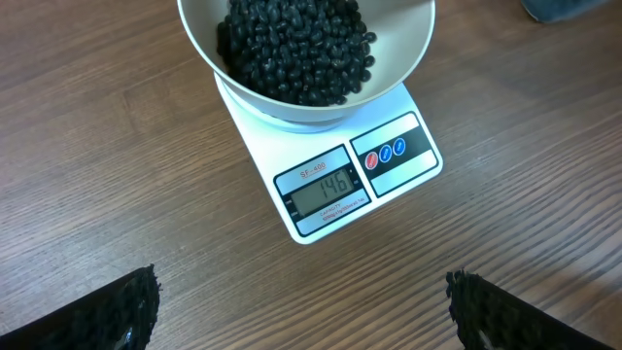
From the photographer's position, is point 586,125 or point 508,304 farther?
point 586,125

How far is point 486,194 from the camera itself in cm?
30.1

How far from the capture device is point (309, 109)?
18.5cm

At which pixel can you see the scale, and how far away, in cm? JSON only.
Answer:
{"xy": [398, 117], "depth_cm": 28.1}

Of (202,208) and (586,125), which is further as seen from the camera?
(586,125)

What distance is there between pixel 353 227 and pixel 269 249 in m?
0.075

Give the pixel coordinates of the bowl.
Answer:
(206, 49)

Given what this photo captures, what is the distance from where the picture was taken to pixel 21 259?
0.801 ft

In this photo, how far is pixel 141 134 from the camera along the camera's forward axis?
274 millimetres

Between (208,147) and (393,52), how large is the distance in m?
0.174

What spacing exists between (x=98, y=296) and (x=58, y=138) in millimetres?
262

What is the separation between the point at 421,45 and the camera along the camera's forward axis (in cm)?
20.7

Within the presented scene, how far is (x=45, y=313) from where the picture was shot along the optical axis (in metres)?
0.239

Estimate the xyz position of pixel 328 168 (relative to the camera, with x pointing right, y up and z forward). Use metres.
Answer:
(0.014, 0.006, 0.266)

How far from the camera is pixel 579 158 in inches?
12.68

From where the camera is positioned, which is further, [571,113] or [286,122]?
[571,113]

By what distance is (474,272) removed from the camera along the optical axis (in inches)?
11.23

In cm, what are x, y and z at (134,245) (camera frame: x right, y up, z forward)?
(-14.5, -5.7, 25.5)

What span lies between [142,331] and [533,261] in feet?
1.086
